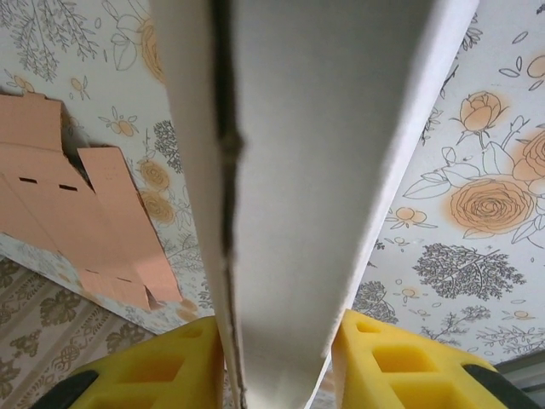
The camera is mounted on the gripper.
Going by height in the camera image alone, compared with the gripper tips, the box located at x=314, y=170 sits higher.
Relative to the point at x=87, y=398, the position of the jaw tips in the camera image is higher.
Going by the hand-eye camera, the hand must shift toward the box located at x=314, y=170 up.
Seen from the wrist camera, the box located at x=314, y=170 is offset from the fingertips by 4 millimetres to the right.
